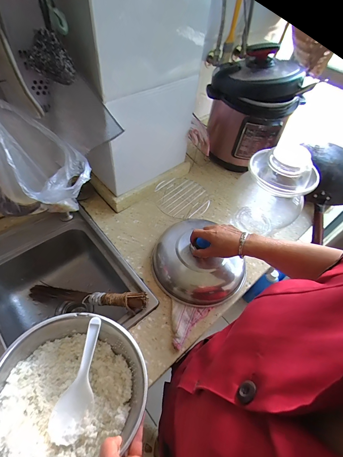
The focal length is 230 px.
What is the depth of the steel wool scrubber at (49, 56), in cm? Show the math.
Endpoints: (25, 50), (75, 78)
Real size: about 9.7 cm
Size in pixels = sqrt((75 - 25)^2 + (78 - 50)^2) = 57 px
Depth = focal length * real size / size in pixels = 230 * 9.7 / 57 = 39.1 cm
